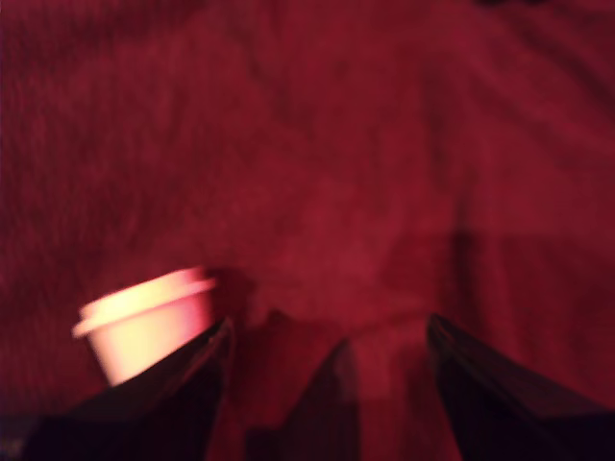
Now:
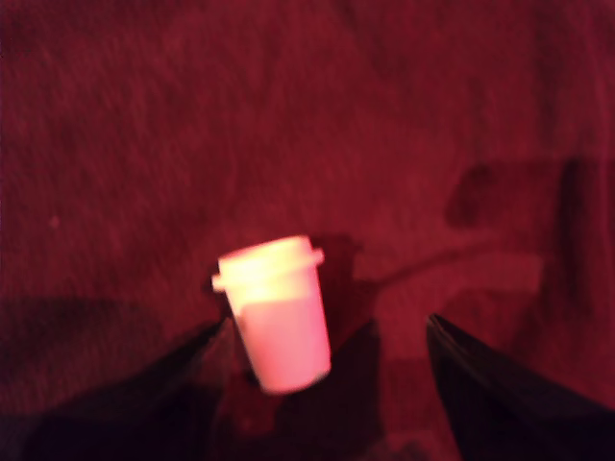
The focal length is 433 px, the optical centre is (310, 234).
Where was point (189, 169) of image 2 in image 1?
[88, 205]
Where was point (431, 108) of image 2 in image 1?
[331, 155]
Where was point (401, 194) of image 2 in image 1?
[303, 232]
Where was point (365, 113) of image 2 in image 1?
[270, 157]
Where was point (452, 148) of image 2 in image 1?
[350, 191]
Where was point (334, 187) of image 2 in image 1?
[239, 224]
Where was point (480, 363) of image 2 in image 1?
on the gripper
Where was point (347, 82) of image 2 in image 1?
[252, 129]
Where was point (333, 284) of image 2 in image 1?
[236, 319]
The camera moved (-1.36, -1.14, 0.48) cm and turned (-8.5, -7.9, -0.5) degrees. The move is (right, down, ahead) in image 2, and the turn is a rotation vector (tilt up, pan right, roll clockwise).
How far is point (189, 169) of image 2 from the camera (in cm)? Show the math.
Same point in image 1: (88, 205)
Lens distortion: small
Corrected for the turn = (88, 205) rotated by (8.5, 7.9, 0.5) degrees = (156, 141)
Parallax in x = 156 - 189 = -33 px
Pixels from centre = 156 - 310 = -154 px
Depth = (focal length × move right - pixels from centre × move ahead) / parallax = (433 × (-1.36) - (-154) × 0.48) / (-33) = (-588.88 - (-73.92)) / (-33) = -514.96 / (-33) = 15.6 cm
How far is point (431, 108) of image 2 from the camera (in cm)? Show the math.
Same point in image 1: (331, 155)
Lens distortion: small
Corrected for the turn = (331, 155) rotated by (8.5, 7.9, 0.5) degrees = (395, 85)
Parallax in x = 395 - 431 = -36 px
Pixels from centre = 395 - 310 = 85 px
Depth = (focal length × move right - pixels from centre × move ahead) / parallax = (433 × (-1.36) - 85 × 0.48) / (-36) = (-588.88 - 40.8) / (-36) = -629.68 / (-36) = 17.5 cm
